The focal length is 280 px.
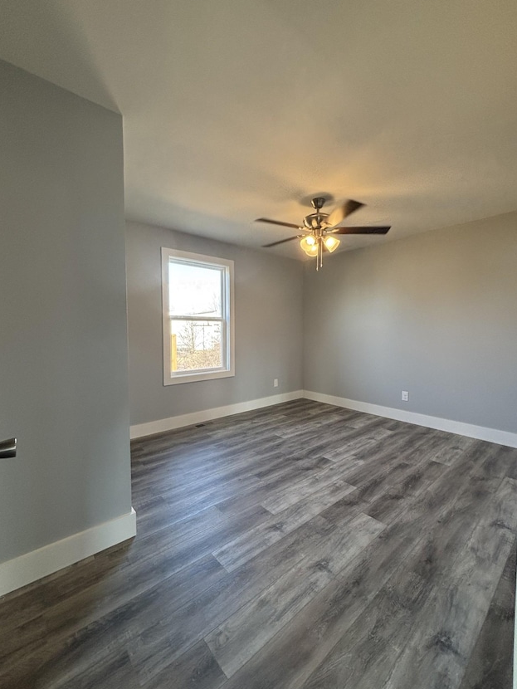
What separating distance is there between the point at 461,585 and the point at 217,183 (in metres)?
3.09

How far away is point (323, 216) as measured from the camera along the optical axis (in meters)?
2.70

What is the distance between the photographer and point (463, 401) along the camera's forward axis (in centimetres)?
341

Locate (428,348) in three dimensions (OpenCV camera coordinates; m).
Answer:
(2.21, 0.04, 3.68)

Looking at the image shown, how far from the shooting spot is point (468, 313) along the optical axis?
3.35 metres

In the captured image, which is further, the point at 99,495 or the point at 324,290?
the point at 324,290

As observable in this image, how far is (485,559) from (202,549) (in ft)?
5.18

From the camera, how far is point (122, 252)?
1659 mm

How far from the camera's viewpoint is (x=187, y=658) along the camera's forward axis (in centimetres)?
110

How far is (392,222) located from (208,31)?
2751 mm

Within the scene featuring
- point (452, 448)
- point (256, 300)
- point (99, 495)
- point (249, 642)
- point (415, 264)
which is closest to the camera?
point (249, 642)

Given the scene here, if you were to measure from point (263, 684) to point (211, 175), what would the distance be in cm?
291

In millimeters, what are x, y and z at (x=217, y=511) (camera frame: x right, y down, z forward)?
(-288, 1172, 1992)

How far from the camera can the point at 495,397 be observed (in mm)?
3189

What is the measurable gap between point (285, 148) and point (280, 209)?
1.02 metres

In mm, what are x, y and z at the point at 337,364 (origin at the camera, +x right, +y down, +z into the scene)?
(1309, 320, 4714)

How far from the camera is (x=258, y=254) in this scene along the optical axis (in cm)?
441

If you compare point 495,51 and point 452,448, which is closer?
point 495,51

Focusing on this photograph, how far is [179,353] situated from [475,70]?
11.4 ft

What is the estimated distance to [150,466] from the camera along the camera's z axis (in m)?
2.62

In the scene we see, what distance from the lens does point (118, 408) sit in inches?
65.6

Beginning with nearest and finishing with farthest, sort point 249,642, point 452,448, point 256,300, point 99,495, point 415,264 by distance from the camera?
1. point 249,642
2. point 99,495
3. point 452,448
4. point 415,264
5. point 256,300

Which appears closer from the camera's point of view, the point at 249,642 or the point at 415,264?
the point at 249,642
